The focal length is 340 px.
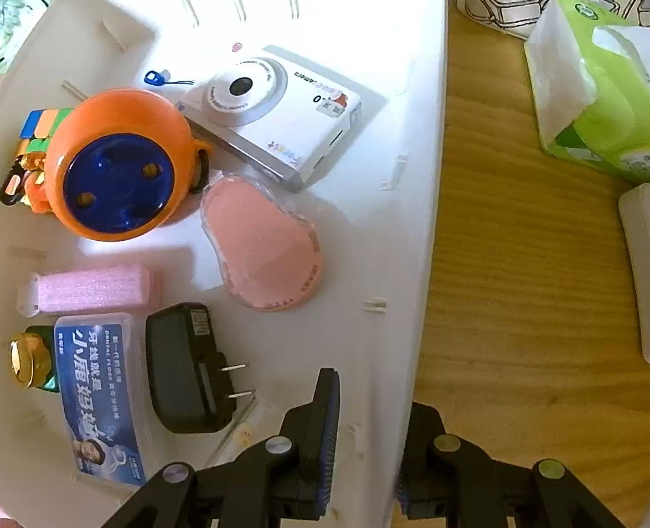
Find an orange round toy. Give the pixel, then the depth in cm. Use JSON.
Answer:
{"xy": [123, 165], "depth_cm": 12.6}

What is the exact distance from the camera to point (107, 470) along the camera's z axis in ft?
0.410

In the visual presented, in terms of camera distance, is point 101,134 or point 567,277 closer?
point 101,134

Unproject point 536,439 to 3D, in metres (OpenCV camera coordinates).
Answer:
(0.111, 0.093, 0.138)

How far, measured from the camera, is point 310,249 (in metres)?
0.149

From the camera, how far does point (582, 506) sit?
0.042 metres

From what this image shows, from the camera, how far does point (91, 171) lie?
118mm

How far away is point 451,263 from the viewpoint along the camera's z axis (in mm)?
158

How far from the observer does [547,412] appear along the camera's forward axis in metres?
0.140

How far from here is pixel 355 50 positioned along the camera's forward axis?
0.179 m

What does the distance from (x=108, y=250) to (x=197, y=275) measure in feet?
0.223

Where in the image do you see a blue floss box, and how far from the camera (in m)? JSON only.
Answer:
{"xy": [98, 398], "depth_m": 0.130}

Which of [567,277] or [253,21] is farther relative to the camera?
[253,21]

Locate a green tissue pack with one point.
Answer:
[633, 104]

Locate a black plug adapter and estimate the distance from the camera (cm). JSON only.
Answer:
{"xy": [184, 370], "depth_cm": 13.7}

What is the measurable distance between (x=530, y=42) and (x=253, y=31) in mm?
185

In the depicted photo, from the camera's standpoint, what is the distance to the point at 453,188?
16.3 centimetres

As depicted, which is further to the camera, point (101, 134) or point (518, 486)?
point (101, 134)

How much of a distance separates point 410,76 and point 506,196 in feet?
0.286

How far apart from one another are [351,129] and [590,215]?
146mm

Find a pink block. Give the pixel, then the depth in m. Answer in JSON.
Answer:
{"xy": [96, 290], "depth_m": 0.147}

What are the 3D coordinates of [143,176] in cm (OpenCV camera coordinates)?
(-8.2, -4.0, 13.5)
